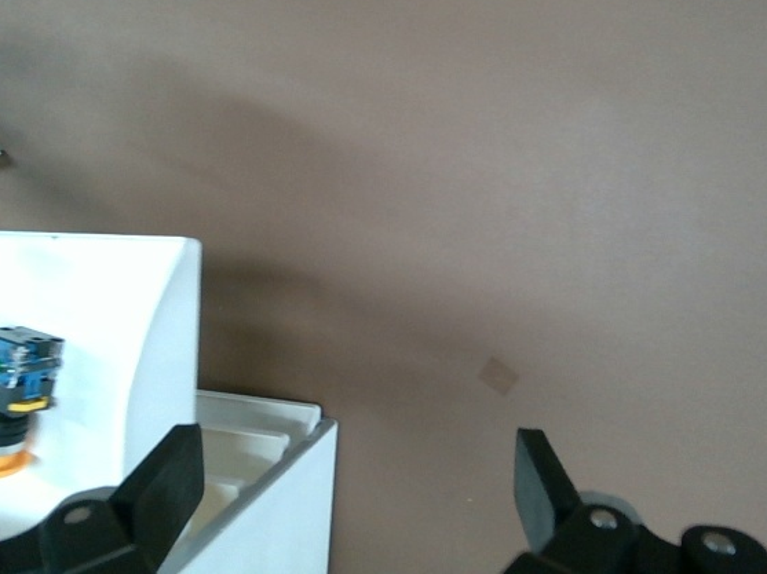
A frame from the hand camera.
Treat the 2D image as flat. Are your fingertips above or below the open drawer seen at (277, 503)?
In the 2D image, the fingertips are above the open drawer seen at (277, 503).

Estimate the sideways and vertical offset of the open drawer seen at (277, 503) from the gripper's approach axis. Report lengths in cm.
The in-plane displacement from the gripper axis to the open drawer seen at (277, 503) amounts to 7.1cm left and 14.0cm down.

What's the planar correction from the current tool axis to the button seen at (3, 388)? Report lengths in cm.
To center the button seen at (3, 388) on the tool axis, the gripper moves 20.3cm left and 3.2cm down.

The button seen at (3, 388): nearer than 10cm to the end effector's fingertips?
No.

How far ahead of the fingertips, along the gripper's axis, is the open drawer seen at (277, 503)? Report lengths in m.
Approximately 0.186m.

